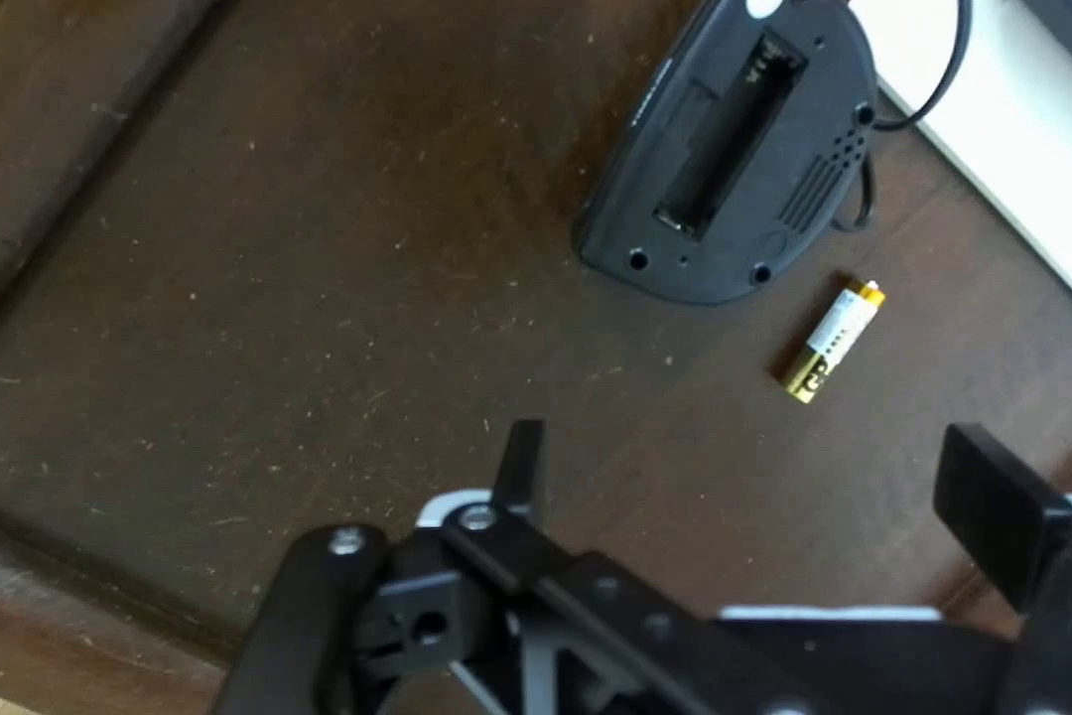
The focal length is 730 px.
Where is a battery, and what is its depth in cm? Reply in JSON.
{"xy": [834, 342], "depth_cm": 26.5}
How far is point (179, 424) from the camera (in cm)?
24.4
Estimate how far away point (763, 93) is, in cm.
20.5
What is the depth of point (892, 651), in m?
0.089
